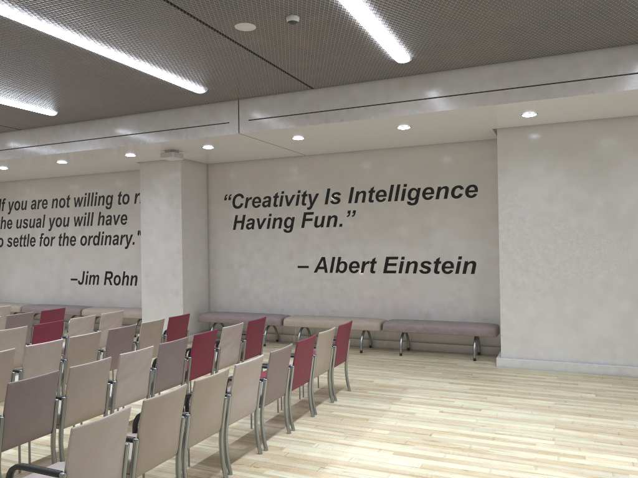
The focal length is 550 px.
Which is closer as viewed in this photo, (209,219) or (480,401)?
(480,401)

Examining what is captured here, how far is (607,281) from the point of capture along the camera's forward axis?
7.57 m

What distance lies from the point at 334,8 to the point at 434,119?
9.33 feet

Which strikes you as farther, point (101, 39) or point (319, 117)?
point (319, 117)

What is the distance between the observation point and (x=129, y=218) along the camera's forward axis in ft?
39.6

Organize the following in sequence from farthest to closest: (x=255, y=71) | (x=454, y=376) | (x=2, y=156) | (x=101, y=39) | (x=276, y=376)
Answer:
(x=2, y=156), (x=454, y=376), (x=255, y=71), (x=101, y=39), (x=276, y=376)

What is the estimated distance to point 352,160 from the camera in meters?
9.97

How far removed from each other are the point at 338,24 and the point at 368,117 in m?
2.05

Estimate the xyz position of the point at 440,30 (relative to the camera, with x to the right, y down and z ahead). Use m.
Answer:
(1.23, -2.12, 5.61)

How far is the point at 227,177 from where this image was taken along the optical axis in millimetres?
11059

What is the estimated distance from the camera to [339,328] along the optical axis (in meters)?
6.50

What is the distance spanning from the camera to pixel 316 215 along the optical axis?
33.7ft

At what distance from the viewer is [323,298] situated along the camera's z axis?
1021 centimetres

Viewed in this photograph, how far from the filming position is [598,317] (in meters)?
7.62

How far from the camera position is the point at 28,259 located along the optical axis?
43.8ft

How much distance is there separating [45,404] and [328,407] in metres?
3.03

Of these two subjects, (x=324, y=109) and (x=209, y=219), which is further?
(x=209, y=219)

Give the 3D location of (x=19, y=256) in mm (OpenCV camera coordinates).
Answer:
(-7303, 406, 13479)

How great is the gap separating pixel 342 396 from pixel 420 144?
459cm

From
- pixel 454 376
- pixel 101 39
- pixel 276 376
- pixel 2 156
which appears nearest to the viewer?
pixel 276 376

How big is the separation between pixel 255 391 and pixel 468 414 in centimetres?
247

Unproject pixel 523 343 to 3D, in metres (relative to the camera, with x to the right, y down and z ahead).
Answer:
(2.96, 1.50, 8.00)

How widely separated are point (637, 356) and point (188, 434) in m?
6.26
